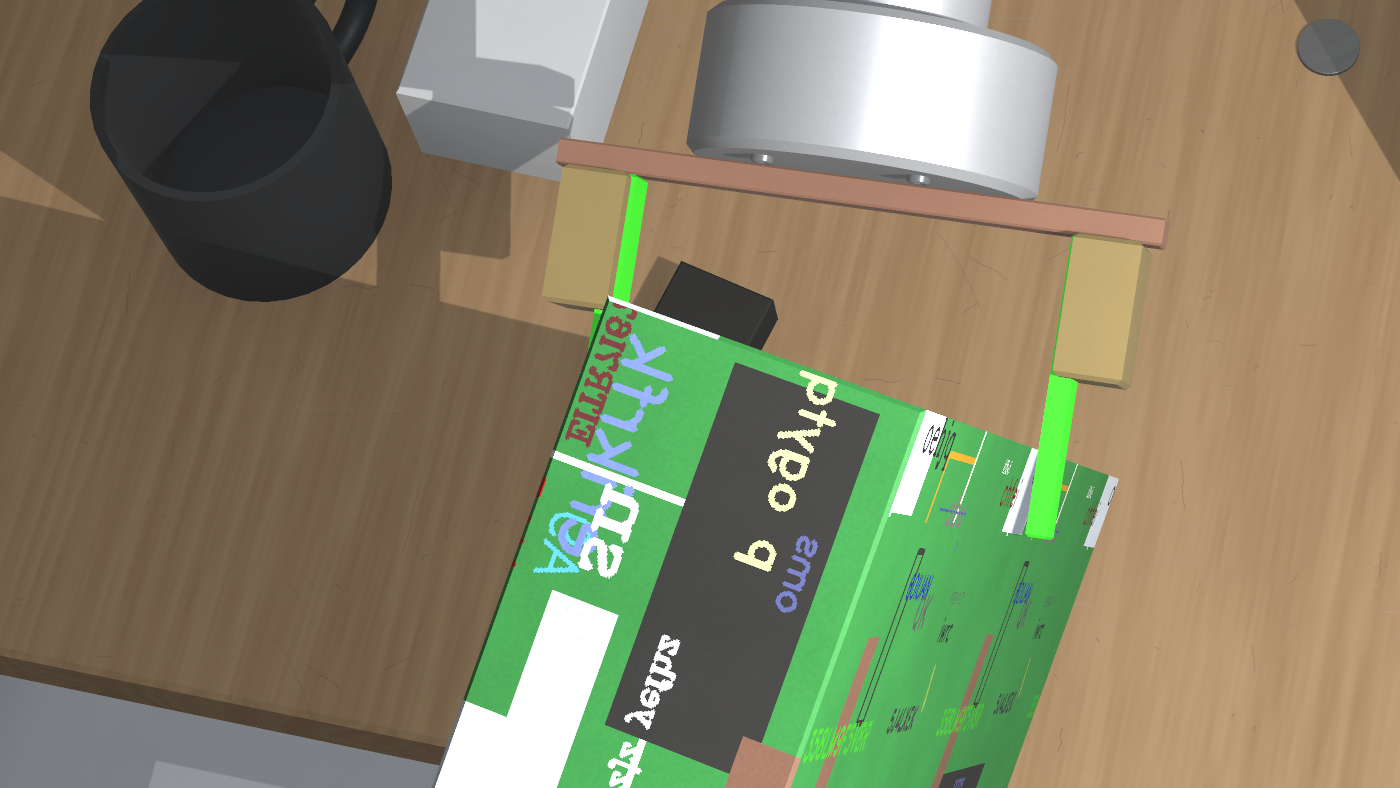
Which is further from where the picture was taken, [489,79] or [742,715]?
[489,79]

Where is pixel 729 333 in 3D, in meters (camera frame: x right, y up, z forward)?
(0.009, 0.019, 1.033)

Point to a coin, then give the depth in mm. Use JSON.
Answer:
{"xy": [1328, 47], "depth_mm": 1062}

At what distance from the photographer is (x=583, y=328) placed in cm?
105.8

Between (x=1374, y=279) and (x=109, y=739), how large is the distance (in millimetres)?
995

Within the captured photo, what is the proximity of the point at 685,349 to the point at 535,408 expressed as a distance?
1.538ft

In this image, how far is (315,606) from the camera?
1.034 metres

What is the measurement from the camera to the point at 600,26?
104.7cm

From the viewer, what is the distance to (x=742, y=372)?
58.1 cm

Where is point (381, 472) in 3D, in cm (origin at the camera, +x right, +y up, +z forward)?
(-10.0, -2.5, 104.8)

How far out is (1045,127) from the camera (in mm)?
717

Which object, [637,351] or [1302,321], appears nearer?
[637,351]

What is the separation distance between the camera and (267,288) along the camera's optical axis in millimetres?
1064

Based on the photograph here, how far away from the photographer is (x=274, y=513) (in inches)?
41.21

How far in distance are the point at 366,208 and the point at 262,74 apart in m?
0.065

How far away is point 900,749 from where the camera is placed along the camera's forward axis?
672 millimetres

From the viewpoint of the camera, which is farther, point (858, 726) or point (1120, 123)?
point (1120, 123)

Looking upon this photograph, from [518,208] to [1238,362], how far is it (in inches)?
9.22
